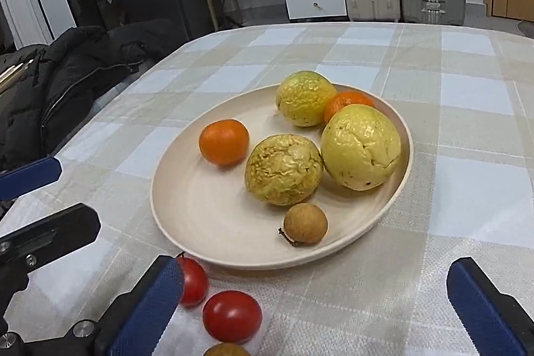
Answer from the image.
If the image is turned a quarter turn clockwise, does the orange at pixel <223, 142> end up higher or lower than the dark coat?
1. higher
2. lower
2
If the wrist camera were rolled a full turn about its viewing axis before the shot, which side of the dark coat would the orange at pixel <223, 142> appear on, left or right?
1. left
2. right
2
Pulled directly away from the camera, would the dark coat lead the way ahead of the orange at pixel <223, 142>?
1. no
2. yes
2
If someone said the dark coat is nearer the camera than the orange at pixel <223, 142>, would they be wrong or right?
1. right
2. wrong
2
